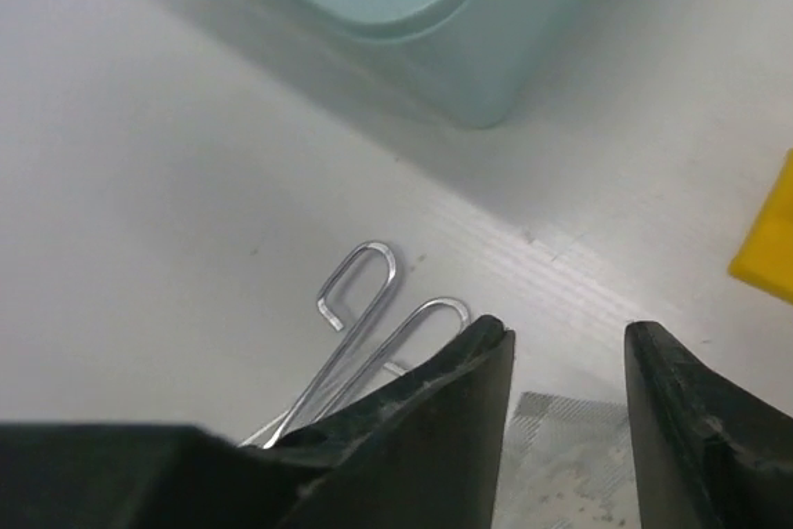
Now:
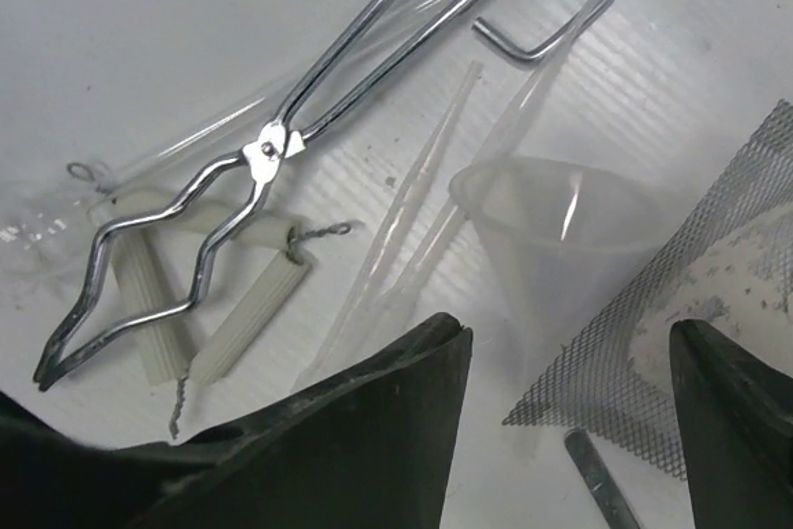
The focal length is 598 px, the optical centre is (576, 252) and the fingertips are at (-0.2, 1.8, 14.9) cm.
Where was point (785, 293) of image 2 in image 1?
[608, 508]
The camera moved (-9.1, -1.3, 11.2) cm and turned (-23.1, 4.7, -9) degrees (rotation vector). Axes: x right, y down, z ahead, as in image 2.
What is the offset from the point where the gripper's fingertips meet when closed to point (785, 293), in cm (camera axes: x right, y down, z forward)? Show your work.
Match in image 1: (608, 508)
Lens distortion: small
Without the rotation = (608, 508) rotated by (23.1, -4.7, 9) degrees = (539, 252)
Parallax in x = 539 − 785 = -246 px
Pixels from centre = 539 − 576 = -37 px
Depth = (focal length × move right − pixels from centre × move ahead) / parallax = (598 × (-9.1) − (-37) × 11.2) / (-246) = (-5441.8 − (-414.4)) / (-246) = -5027.4 / (-246) = 20.4 cm
Right of the camera = (x − centre x) × depth / focal length = (785 − 576) × 20.4 / 598 = 7.1 cm
Down from the camera = (y − centre y) × depth / focal length = (293 − 252) × 20.4 / 598 = 1.4 cm
Offset = (right, down, depth) − fingertips = (7.1, 1.4, 20.4) − (-0.2, 1.8, 14.9) = (7.3, -0.4, 5.5) cm
Would the fingertips close on that exact spot? no
